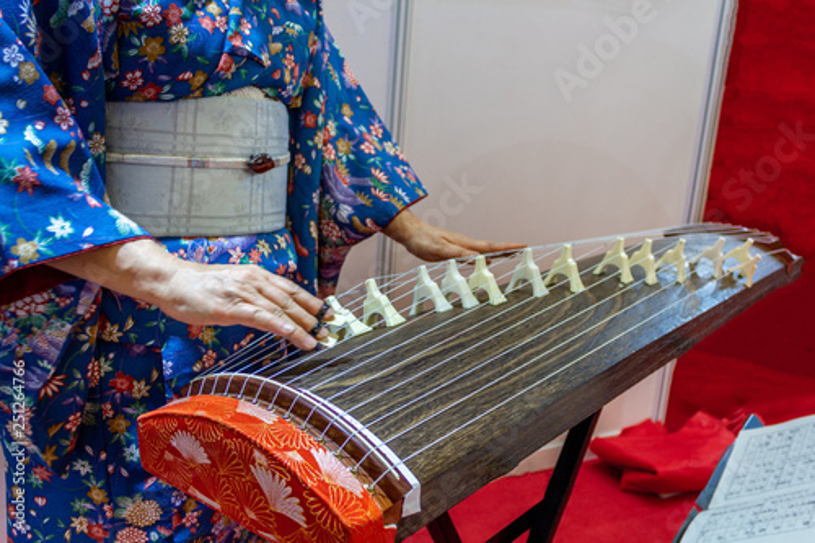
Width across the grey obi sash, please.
Roughly 0.17 m.
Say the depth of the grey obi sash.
Roughly 1.28 m.
